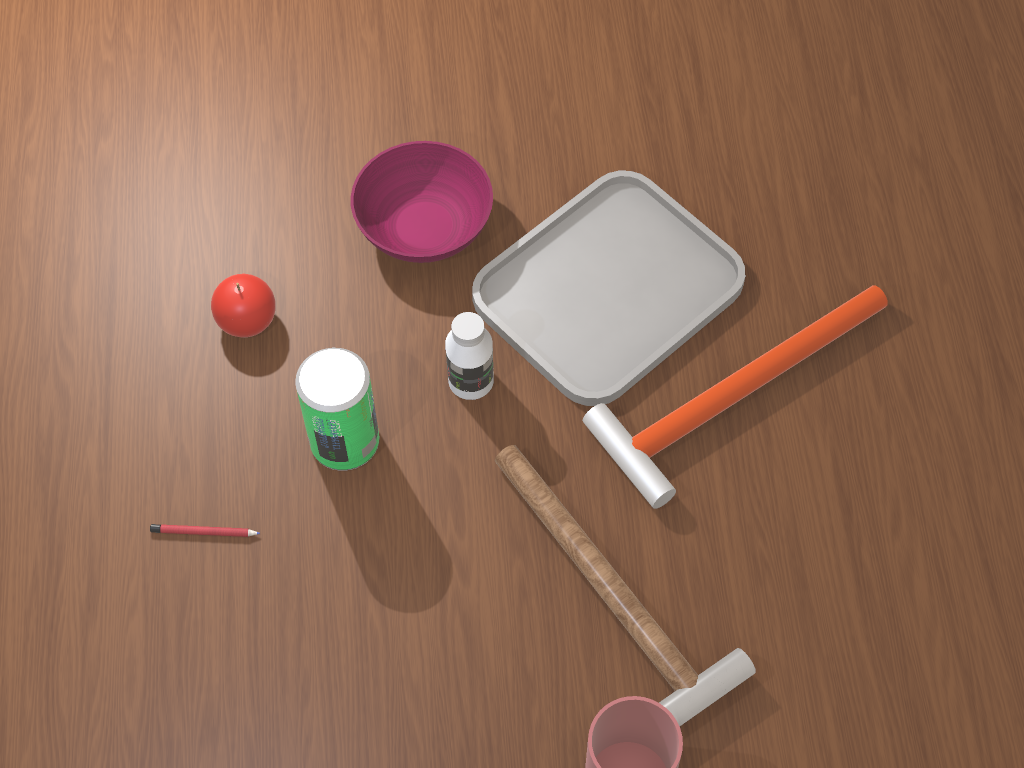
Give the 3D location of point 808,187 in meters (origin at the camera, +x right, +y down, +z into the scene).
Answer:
(0.306, -0.203, 1.770)

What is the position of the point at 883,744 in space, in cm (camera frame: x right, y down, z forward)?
(32.0, 31.0, 147.7)

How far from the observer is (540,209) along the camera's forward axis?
5.770 feet

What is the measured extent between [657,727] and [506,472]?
11.56 inches

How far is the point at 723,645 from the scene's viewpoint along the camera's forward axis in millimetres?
1523

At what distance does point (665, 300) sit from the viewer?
1.70 meters

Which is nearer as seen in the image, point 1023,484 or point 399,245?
point 1023,484

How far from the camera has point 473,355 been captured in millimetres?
1584

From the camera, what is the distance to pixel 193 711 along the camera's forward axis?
149.7 cm

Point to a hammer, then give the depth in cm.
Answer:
(719, 397), 161.9 cm

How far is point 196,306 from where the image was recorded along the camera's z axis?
1704 millimetres

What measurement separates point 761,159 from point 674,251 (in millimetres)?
152

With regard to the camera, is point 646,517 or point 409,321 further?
point 409,321

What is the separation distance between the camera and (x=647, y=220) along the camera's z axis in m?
1.75

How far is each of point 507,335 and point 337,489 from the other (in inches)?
8.86

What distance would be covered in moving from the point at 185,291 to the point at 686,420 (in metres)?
0.52

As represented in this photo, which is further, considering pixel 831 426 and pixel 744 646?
pixel 831 426

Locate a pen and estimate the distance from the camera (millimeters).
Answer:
(202, 530), 1574 millimeters

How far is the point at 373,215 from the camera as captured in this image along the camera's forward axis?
1.74 meters
